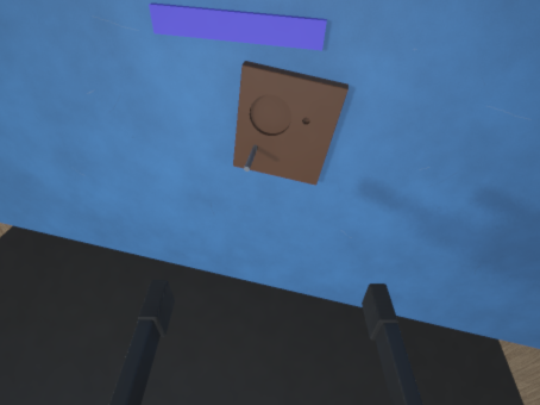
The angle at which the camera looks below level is 49 degrees.
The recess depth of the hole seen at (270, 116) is 4 millimetres.
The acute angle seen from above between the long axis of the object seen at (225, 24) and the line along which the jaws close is 2 degrees.
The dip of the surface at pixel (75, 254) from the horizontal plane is 90 degrees.
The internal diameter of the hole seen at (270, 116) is 34 millimetres.
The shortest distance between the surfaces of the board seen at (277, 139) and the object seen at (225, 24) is 13 millimetres.
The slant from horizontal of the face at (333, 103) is 0 degrees.
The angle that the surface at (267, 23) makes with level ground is 0 degrees.
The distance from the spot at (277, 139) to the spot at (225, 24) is 89 millimetres.
